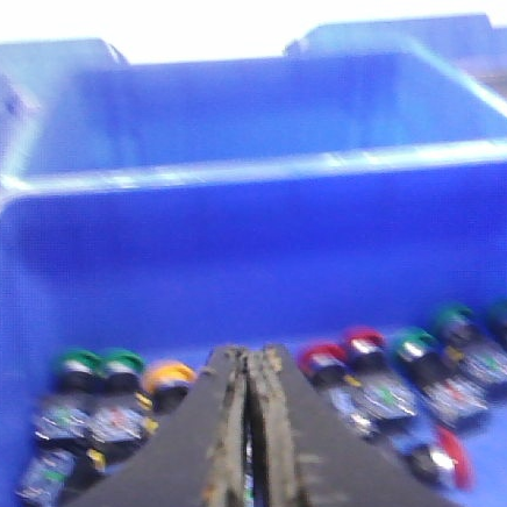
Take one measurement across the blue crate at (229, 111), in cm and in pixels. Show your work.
Physical size ≈ 42.2 cm
Edge pixels: (38, 131), (489, 92)
Size in the image = √((489 − 38)² + (131 − 92)²) = 453 px
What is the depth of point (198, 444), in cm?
8.3
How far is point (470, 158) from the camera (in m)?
0.419
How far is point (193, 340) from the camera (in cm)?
47.3
